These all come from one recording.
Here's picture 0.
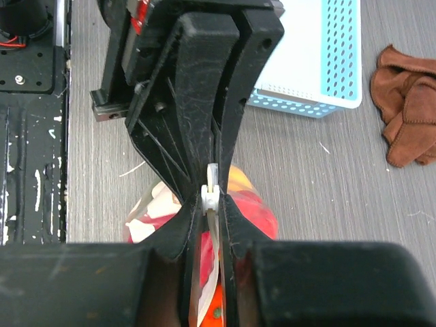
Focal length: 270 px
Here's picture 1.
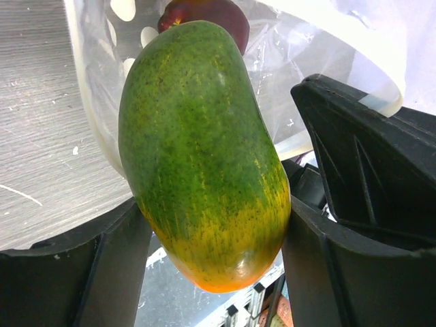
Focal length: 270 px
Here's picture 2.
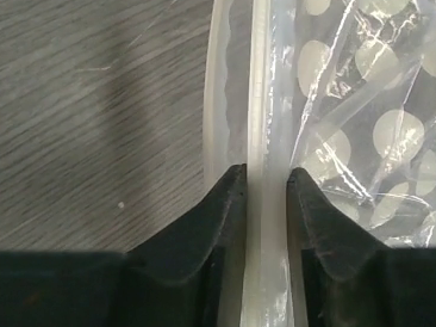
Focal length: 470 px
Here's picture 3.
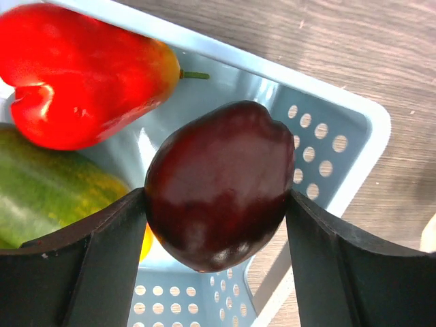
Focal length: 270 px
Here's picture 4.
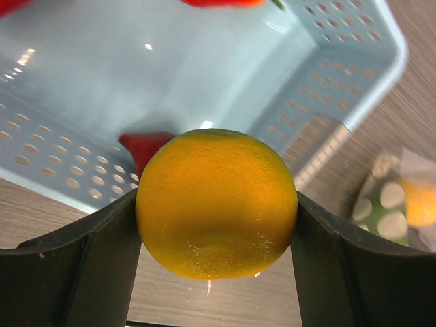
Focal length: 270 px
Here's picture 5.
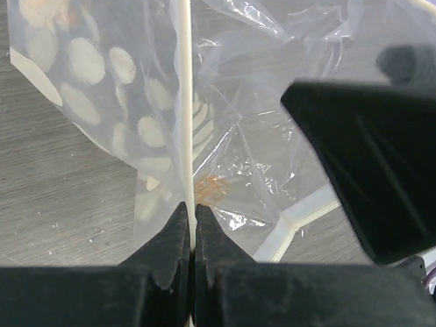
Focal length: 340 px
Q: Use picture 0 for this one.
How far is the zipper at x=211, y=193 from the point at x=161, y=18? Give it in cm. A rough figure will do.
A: 8 centimetres
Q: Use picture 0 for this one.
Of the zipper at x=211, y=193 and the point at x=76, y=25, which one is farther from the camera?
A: The point at x=76, y=25
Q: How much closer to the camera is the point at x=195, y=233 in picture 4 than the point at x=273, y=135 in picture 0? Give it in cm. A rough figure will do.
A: 30 centimetres
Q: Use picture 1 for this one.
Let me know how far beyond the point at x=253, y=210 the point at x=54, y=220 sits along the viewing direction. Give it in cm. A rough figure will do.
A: 22 centimetres
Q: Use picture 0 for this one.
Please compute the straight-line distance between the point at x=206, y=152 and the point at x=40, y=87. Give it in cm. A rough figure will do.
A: 31 centimetres
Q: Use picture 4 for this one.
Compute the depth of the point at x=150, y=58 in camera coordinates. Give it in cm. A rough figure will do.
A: 21 centimetres
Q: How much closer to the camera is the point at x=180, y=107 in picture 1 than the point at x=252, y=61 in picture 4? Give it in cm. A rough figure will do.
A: 14 centimetres
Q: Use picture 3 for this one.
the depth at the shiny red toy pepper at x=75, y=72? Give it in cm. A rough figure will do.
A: 10 centimetres
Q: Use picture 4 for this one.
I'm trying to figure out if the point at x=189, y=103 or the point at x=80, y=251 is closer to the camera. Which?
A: The point at x=80, y=251
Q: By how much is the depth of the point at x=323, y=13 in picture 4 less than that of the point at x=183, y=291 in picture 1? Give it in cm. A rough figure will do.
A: 37 centimetres
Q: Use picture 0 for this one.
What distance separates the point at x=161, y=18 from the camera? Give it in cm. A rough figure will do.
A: 10 centimetres
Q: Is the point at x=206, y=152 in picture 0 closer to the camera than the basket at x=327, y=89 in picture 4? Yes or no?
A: Yes
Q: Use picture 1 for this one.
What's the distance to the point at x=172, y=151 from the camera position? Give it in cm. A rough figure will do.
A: 9 centimetres
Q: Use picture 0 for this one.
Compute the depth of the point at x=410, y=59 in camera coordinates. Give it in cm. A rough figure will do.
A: 48 centimetres
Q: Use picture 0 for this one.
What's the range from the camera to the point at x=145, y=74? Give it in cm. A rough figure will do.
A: 12 centimetres
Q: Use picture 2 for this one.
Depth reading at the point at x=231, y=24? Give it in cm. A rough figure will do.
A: 20 centimetres
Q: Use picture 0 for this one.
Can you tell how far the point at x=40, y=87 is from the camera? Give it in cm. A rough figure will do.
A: 34 centimetres
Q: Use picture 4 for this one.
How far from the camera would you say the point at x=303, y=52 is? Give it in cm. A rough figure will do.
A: 25 centimetres
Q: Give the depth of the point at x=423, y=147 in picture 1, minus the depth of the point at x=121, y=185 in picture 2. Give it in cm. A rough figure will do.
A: -8 centimetres
